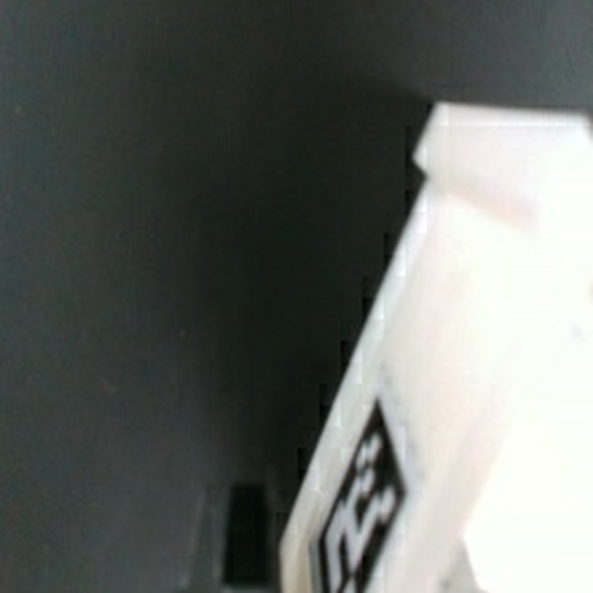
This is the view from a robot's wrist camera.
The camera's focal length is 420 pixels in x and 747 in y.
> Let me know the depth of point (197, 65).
90 mm
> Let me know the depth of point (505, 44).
91 mm
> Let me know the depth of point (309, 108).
92 mm
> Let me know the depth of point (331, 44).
89 mm
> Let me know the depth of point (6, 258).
95 mm
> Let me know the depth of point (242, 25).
89 mm
